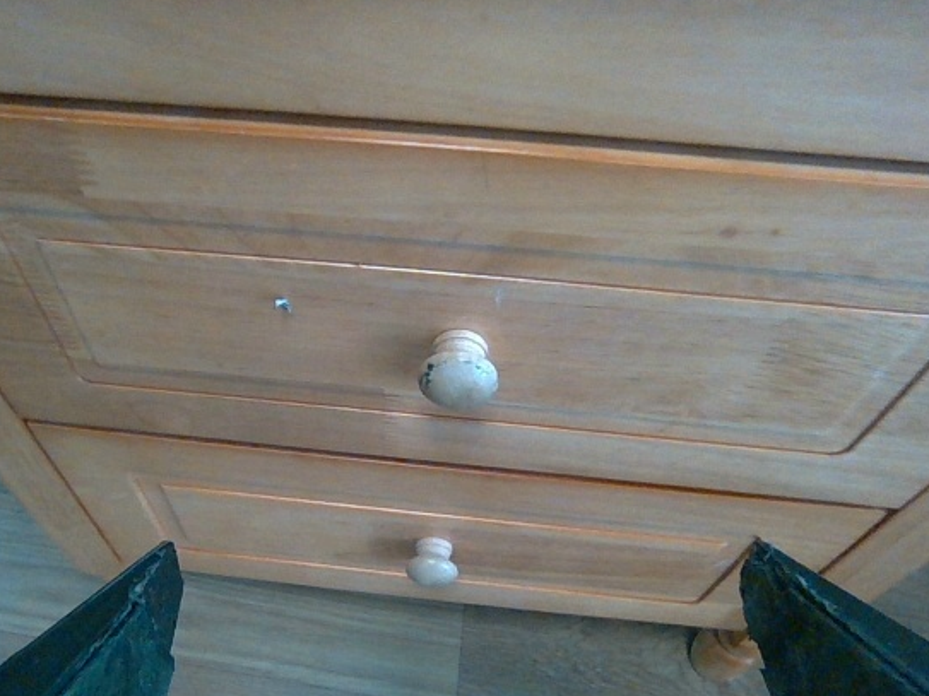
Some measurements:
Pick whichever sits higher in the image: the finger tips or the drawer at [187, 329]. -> The drawer at [187, 329].
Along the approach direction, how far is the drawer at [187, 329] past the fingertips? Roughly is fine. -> 14cm.
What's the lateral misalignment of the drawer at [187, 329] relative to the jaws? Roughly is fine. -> Left: 8cm.
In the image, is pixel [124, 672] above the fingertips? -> No.
